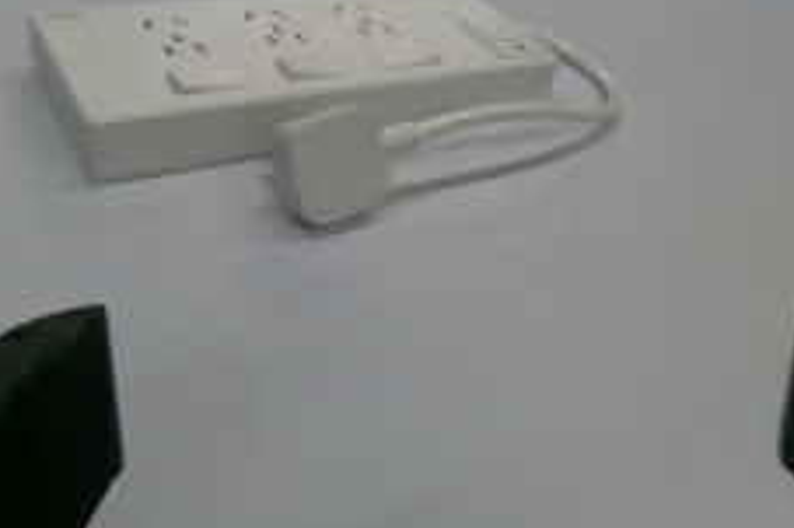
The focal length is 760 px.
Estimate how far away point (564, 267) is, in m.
0.275
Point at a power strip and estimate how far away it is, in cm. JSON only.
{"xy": [176, 78], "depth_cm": 27.4}
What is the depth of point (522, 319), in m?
0.251
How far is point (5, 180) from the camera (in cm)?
26.1
